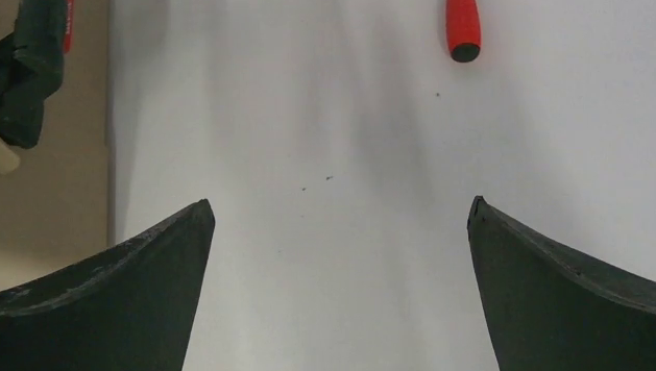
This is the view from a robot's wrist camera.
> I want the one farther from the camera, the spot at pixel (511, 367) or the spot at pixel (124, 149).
the spot at pixel (124, 149)
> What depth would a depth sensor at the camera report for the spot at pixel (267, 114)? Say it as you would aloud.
thirty-two centimetres
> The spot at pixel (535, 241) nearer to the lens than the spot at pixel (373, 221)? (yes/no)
yes
